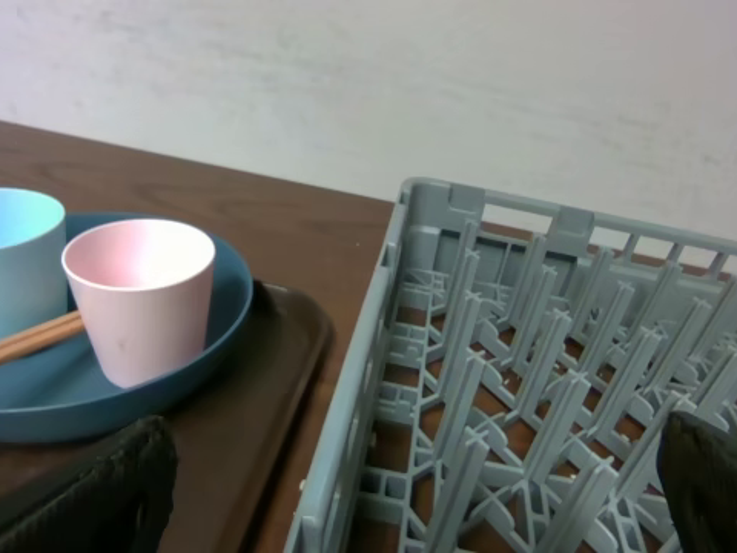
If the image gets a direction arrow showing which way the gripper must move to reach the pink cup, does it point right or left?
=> left
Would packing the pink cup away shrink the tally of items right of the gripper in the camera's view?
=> no
